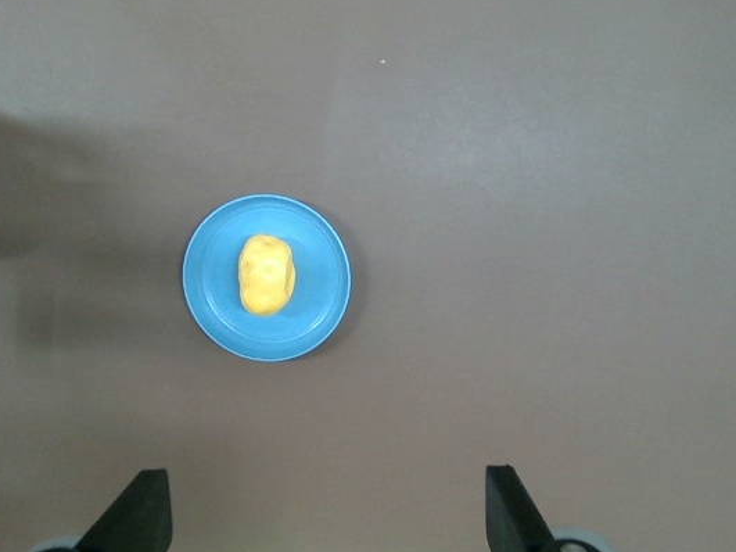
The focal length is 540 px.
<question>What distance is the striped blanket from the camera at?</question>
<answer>I can't spot any striped blanket.</answer>
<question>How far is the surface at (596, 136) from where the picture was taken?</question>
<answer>Depth: 61.6 cm.</answer>
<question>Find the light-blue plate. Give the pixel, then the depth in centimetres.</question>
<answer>(319, 307), 64.5 cm</answer>
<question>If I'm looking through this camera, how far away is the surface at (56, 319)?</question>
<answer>Estimated at 66.4 cm.</answer>
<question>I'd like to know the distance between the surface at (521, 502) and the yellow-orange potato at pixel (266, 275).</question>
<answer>Straight line: 49.3 cm.</answer>
